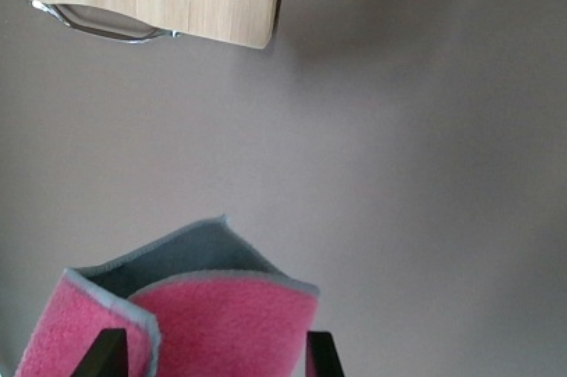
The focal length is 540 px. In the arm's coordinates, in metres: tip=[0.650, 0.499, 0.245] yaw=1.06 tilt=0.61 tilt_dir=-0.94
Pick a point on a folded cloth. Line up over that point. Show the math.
Folded cloth: pixel (211, 370)
Going straight down, the gripper lands at: (218, 358)
Gap right in the picture ≈ -0.001 m
Gap up in the picture ≈ 0.000 m
Picture right, in the arm's axes = (cos(yaw), sin(yaw)) = (cos(1.06), sin(1.06)) = (0.489, 0.872)
Picture up, in the arm's axes = (-sin(yaw), cos(yaw)) = (-0.872, 0.489)
Move = gap right × picture right + gap up × picture up = -0.001 × (0.489, 0.872) + 0.000 × (-0.872, 0.489) = (0.000, -0.001) m
Goal = tip + move = (0.650, 0.499) + (0.000, -0.001) = (0.650, 0.498) m
Distance to move = √(0.000² + (-0.001)²) = 0.001 m
Lined up before the move (within 0.02 m)? 0.001 < 0.02, so yes
